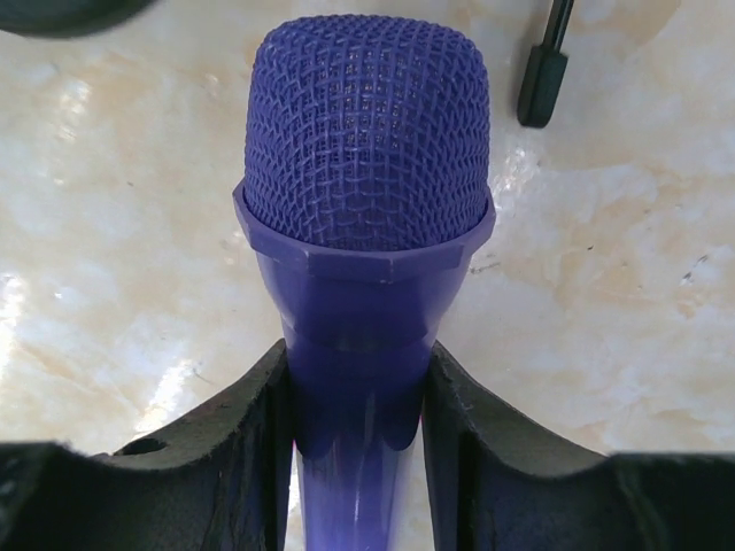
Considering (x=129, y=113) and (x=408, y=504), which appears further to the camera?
(x=408, y=504)

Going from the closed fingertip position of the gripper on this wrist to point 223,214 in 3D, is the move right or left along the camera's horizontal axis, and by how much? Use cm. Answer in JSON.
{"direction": "left", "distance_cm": 4.7}

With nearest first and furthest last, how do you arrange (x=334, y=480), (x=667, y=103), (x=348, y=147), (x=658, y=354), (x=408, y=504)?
(x=348, y=147)
(x=334, y=480)
(x=667, y=103)
(x=658, y=354)
(x=408, y=504)

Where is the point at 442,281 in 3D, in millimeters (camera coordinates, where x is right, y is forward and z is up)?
(14, 91, -1)

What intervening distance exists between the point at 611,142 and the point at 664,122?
0.054 ft

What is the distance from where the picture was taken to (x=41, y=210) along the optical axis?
173 millimetres

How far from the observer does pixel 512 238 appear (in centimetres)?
16.7

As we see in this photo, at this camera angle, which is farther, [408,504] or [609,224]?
[408,504]

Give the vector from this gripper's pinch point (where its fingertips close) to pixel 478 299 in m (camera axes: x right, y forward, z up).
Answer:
(0.041, 0.028, 0.013)

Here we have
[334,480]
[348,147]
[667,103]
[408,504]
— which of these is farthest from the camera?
[408,504]

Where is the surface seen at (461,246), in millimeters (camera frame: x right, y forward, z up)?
(16, 86, 5)

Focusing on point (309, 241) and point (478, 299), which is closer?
point (309, 241)

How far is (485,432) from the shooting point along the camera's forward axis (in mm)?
79

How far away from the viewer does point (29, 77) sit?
0.512 ft

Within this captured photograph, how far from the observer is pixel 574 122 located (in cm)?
15.2

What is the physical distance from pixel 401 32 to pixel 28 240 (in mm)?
163

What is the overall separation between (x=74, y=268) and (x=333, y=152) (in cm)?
14.5

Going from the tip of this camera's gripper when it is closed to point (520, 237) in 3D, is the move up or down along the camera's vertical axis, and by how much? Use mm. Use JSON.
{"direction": "up", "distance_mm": 34}

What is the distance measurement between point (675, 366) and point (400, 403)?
129 millimetres

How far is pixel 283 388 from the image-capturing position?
0.360ft

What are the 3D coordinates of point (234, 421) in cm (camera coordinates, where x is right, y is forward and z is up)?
(-2.2, 8.4, -2.5)

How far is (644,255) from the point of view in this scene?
16.7 cm

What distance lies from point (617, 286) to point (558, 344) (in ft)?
0.10

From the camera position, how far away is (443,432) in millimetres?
96

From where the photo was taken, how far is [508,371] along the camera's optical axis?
0.19 meters

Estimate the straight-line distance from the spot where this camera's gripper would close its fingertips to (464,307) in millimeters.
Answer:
48
